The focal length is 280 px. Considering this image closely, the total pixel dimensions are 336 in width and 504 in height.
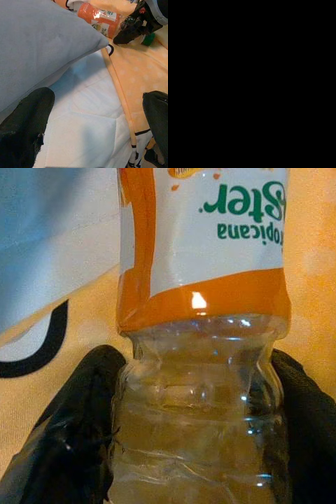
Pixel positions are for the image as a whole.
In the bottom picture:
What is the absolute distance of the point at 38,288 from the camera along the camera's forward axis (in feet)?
0.369

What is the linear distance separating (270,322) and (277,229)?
2.3 cm

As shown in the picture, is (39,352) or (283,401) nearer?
(283,401)

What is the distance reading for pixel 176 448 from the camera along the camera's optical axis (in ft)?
0.250

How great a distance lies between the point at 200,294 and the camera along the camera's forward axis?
6.6cm

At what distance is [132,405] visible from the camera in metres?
0.080

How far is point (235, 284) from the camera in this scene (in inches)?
2.60

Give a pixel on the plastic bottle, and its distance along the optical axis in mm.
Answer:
[200,308], 65 mm

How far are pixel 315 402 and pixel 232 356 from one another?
0.022 m

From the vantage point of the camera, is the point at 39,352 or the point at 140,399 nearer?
the point at 140,399

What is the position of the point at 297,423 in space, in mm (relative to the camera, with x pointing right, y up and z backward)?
(32, -21, -70)

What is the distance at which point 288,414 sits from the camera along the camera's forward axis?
0.074 meters

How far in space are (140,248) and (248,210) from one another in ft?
0.092

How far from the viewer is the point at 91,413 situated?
7.0 centimetres

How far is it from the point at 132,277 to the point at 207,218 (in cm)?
2.4

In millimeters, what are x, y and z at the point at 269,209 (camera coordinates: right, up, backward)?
(25, 31, -70)

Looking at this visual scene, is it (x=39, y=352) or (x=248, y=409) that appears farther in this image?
(x=39, y=352)

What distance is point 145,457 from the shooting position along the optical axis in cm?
7.8
